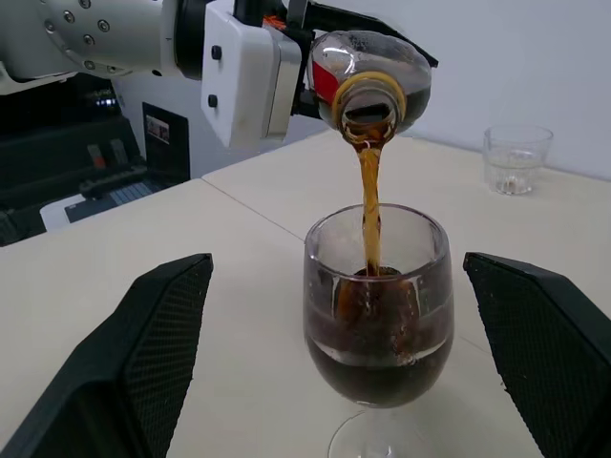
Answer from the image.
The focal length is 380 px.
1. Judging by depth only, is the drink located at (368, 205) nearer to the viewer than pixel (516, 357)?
nope
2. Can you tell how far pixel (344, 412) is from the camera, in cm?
26.6
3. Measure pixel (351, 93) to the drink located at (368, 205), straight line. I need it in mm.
44
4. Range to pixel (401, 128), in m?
0.152
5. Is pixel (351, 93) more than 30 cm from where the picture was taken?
nope
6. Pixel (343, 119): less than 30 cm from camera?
yep
